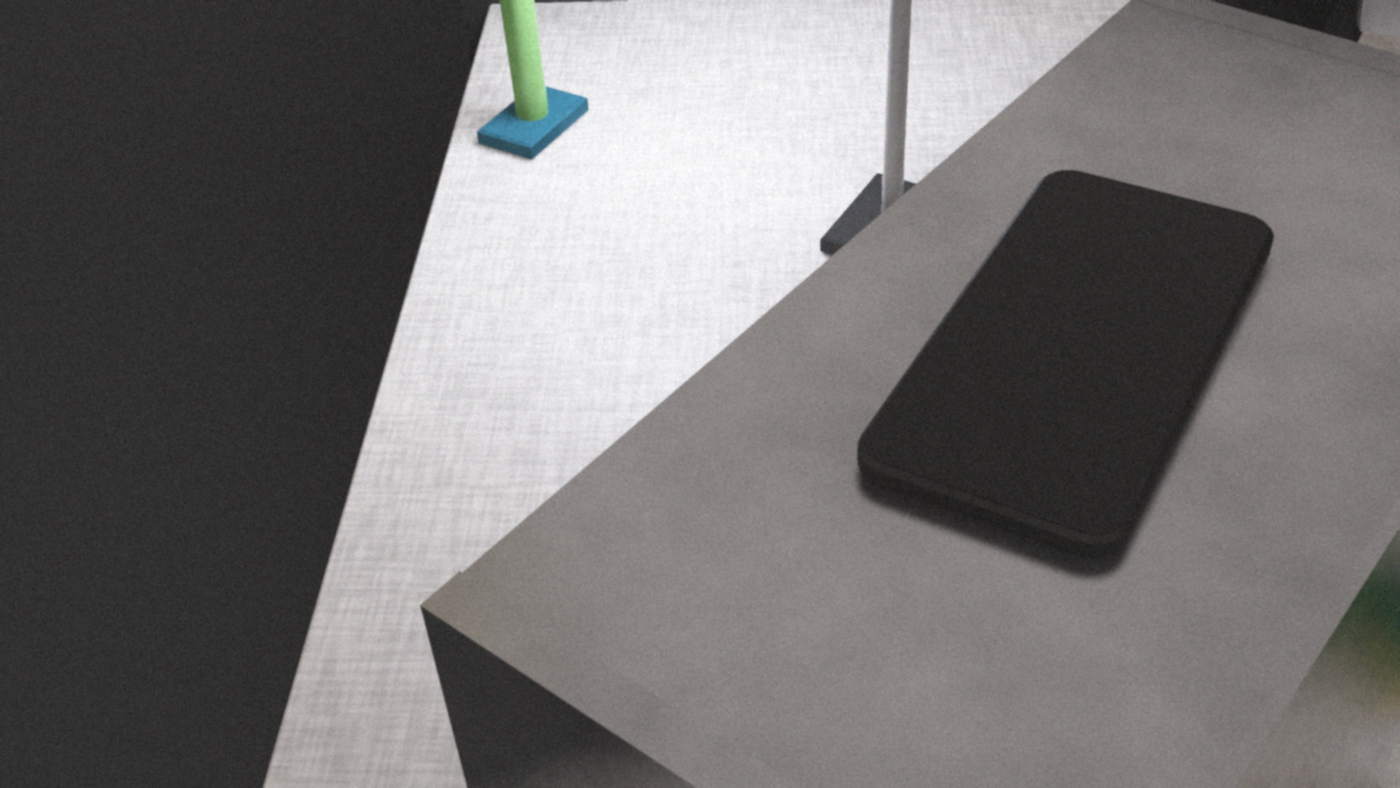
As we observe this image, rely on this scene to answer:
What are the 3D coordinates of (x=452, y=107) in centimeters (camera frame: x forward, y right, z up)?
(254.0, -40.1, 46.4)

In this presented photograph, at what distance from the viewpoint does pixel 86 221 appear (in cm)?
234.9

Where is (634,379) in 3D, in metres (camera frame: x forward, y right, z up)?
(1.035, -0.043, 0.010)

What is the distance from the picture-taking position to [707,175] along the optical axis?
1.209 meters

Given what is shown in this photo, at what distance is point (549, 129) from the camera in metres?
1.243

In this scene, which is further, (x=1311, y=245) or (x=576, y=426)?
(x=576, y=426)

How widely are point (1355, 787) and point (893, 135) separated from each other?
1.853 feet

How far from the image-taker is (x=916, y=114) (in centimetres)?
125.9

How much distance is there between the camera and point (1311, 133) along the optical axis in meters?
0.534

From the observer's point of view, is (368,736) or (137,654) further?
(137,654)

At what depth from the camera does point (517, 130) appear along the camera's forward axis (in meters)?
1.242

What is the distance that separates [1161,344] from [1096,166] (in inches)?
4.04

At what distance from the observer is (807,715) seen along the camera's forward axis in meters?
0.365

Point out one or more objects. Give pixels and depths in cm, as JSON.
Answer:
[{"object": "phone", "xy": [1070, 362], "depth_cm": 44.0}]

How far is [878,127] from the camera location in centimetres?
124.7

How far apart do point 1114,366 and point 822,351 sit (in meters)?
0.083

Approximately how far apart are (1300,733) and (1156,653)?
0.063 m
